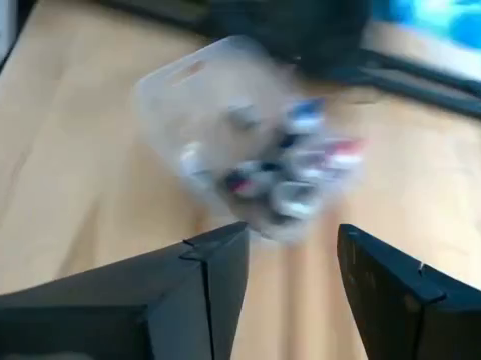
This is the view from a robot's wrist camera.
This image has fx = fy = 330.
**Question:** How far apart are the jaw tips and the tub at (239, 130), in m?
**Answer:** about 0.293 metres

